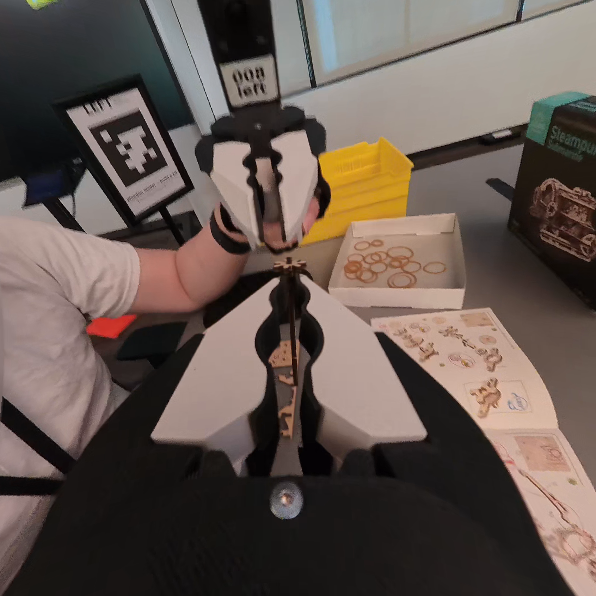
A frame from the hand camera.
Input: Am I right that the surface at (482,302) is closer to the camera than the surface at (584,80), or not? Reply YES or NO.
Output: YES
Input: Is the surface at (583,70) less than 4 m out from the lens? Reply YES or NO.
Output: YES
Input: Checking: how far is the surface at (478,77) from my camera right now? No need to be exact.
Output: 2.4 m
